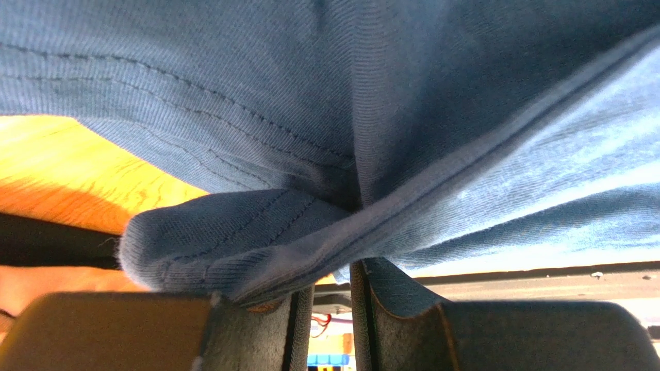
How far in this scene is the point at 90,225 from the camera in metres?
0.157

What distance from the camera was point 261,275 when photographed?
0.083 meters

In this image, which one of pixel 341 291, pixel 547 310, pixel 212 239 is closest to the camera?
pixel 547 310

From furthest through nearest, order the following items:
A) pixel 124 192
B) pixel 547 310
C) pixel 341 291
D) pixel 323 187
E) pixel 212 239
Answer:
pixel 341 291, pixel 124 192, pixel 323 187, pixel 212 239, pixel 547 310

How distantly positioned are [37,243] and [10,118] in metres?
0.087

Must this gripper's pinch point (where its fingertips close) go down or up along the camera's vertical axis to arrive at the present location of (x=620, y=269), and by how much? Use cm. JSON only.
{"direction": "down", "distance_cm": 4.0}

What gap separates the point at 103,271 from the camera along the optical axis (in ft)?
0.497

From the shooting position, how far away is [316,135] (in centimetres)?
9.4

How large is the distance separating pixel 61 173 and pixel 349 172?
99 millimetres

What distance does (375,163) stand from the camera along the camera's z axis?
9.4cm

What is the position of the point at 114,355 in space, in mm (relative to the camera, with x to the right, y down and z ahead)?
(-20, 15, 30)

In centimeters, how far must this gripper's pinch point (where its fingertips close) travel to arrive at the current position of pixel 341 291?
19.0

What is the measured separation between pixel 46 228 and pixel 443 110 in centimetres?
17.4

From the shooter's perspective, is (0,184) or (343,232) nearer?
(343,232)

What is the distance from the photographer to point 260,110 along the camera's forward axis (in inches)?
3.45

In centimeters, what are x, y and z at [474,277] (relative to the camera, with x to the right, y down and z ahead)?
(11.4, 7.2, 27.2)

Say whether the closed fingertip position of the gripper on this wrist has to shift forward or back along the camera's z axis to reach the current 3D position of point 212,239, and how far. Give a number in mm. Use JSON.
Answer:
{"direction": "back", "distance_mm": 61}

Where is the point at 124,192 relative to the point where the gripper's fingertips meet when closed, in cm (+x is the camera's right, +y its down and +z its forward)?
(-8.1, -1.7, -2.0)

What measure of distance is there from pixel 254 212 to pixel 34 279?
109mm

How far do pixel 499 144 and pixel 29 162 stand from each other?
0.141m

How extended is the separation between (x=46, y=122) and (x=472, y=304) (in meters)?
0.110

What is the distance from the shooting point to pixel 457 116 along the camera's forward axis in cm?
8.9

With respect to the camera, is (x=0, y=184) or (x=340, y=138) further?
(x=0, y=184)

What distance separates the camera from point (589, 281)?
259mm

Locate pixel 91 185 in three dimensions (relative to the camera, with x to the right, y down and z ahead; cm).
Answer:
(-8.9, -0.1, 12.2)

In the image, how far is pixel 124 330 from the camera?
3.1cm

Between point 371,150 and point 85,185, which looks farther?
point 85,185
